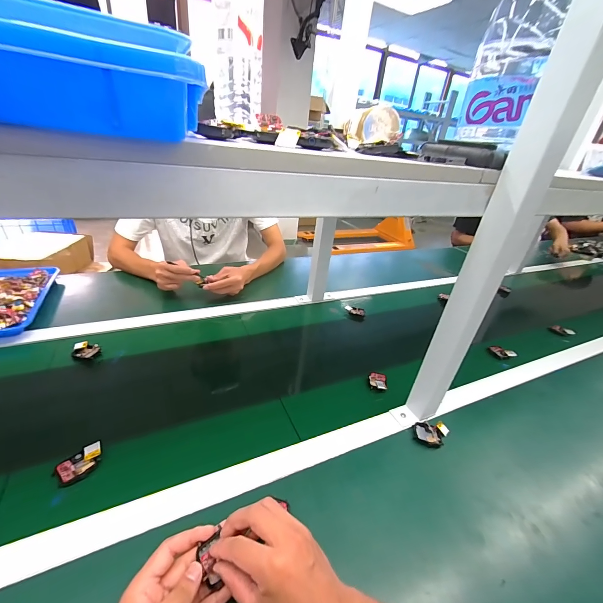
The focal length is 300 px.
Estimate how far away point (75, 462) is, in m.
0.401
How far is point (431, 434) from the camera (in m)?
0.501
